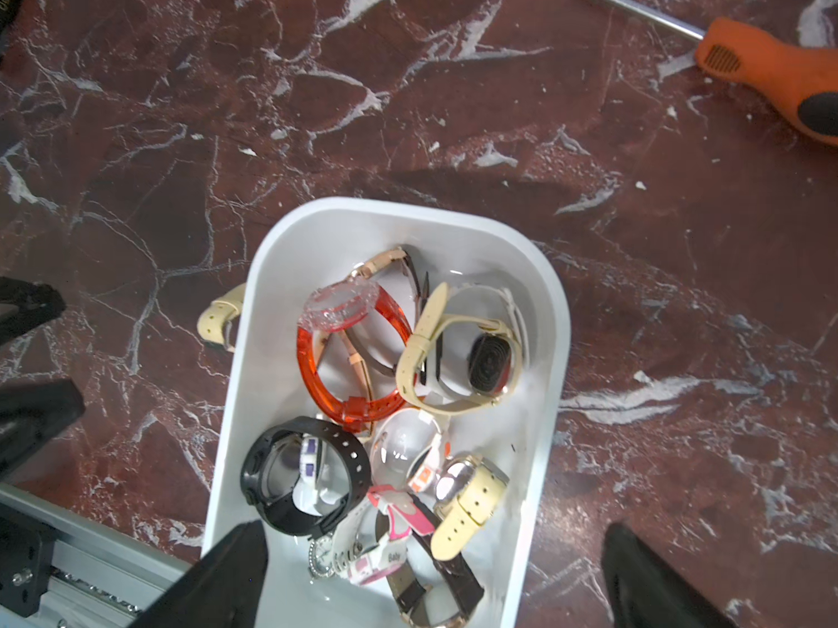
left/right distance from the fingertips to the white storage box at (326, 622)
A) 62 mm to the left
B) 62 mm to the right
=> A)
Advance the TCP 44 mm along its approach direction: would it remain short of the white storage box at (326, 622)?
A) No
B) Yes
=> B)
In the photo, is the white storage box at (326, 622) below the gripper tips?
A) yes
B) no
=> A)
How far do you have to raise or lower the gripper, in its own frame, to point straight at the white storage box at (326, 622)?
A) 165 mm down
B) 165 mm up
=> A)
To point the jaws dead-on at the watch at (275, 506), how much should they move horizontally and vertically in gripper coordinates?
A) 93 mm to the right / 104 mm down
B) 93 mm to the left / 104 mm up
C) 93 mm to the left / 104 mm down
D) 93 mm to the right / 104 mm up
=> C)
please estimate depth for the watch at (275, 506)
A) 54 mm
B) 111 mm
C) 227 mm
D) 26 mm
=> C)
